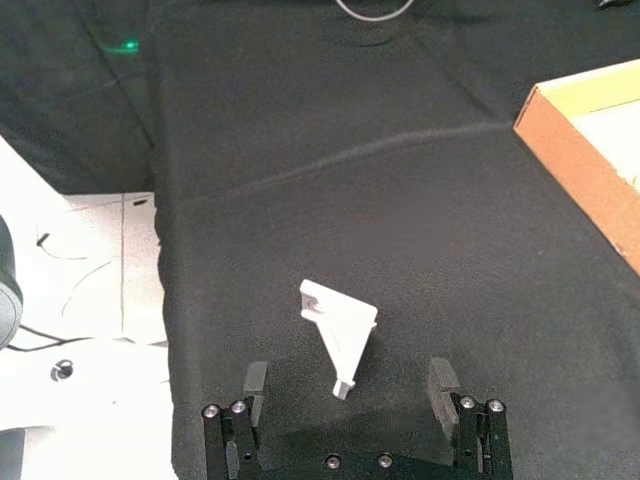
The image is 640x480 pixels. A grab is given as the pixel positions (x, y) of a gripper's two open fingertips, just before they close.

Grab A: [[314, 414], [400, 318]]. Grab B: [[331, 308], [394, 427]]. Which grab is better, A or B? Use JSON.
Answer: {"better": "A", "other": "finger_hits_object"}

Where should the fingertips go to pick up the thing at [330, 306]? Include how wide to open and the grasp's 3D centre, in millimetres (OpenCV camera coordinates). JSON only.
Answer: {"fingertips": [[308, 353], [390, 323]], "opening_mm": 47, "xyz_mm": [16, 52, 209]}

